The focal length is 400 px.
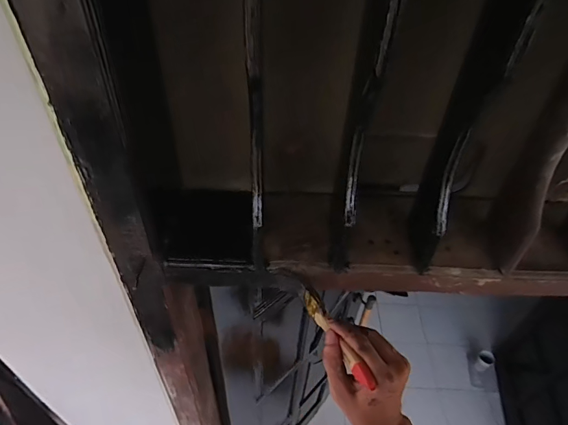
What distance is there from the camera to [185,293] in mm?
629

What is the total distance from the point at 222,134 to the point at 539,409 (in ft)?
6.614

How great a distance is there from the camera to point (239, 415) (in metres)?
1.472

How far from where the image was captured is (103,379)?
193.2 cm

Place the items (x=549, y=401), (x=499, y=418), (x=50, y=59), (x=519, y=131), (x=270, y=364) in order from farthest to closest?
(x=499, y=418) > (x=549, y=401) > (x=270, y=364) > (x=519, y=131) > (x=50, y=59)

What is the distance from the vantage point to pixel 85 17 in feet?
0.918

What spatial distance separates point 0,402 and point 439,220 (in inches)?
33.69

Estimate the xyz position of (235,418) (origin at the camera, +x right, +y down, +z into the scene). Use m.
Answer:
(-0.182, 0.766, 1.471)

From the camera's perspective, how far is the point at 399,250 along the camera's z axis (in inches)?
19.66

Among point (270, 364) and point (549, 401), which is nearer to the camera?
point (270, 364)

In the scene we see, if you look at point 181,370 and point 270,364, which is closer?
point 181,370

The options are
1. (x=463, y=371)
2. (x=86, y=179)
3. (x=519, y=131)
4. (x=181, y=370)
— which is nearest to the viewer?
(x=86, y=179)

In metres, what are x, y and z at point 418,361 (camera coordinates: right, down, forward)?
(0.759, 0.839, 2.229)

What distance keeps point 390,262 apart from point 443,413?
2.004 m

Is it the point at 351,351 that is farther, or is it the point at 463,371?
the point at 463,371

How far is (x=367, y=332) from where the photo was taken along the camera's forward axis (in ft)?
1.362

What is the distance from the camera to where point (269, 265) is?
47.7 centimetres

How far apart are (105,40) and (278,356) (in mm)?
1422

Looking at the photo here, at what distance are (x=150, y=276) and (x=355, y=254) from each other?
0.255 meters

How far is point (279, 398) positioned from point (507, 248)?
1.385 m

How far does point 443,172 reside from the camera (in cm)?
41.8

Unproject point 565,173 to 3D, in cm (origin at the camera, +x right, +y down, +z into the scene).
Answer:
(38.9, -5.3, 54.6)

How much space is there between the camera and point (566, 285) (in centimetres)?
47.7
